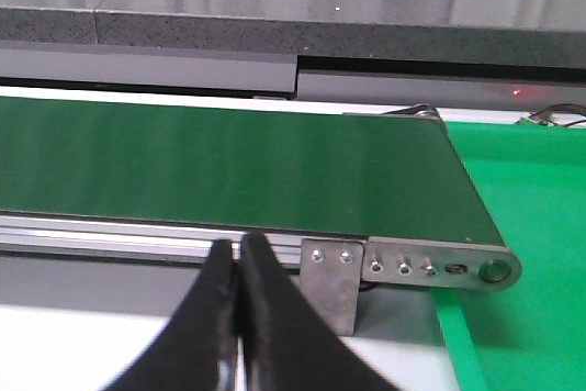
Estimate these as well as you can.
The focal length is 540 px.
Query: Before grasping, in my camera's picture, do I need to go up or down to point straight at the metal bracket at pixel [333, 280]? Use a full sentence.
Result: To point straight at the metal bracket at pixel [333, 280], the robot's hand shifts in its camera picture down.
Query: Compute the distance along the gripper's forward axis from the finger tips to the metal bracket at pixel [333, 280]. Use a full sentence.
Result: Along the gripper's pointing direction, the metal bracket at pixel [333, 280] lies ahead of the fingertips by 158 mm.
